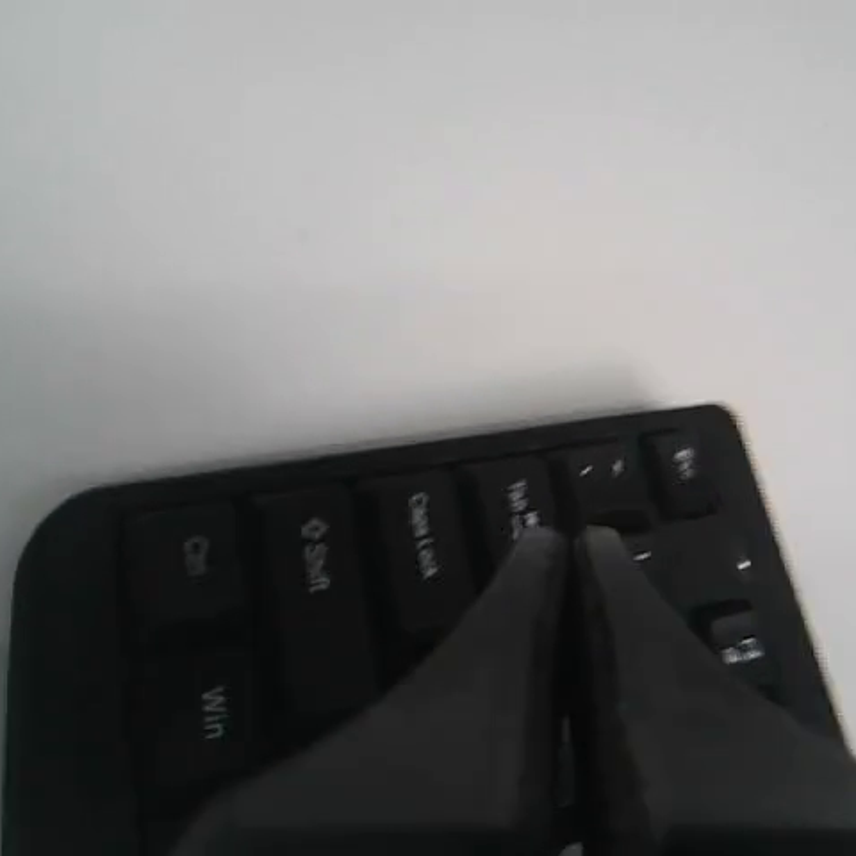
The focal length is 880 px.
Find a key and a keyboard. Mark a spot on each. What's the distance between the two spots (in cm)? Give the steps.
Key: at (314, 580), depth ≈ 14.9 cm
Keyboard: at (207, 619), depth ≈ 14.3 cm
Offset in the image plane ≈ 1.6 cm
Depth offset = 14.9 - 14.3 = 0.6 cm
Straight-line distance = √(offset in the image plane² + depth offset²) = √(1.6² + 0.6²) = 1.7 cm
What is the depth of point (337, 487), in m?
0.158
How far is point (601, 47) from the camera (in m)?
0.258
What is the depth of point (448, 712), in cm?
7.0
